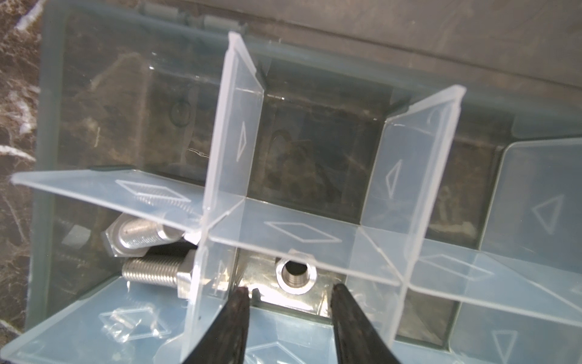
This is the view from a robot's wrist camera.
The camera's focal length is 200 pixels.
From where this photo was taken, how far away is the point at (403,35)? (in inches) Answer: 4.6 in
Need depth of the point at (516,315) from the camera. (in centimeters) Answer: 9.8 cm
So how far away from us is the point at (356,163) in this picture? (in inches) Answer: 4.8 in
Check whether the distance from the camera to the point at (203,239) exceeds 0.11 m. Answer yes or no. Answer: No
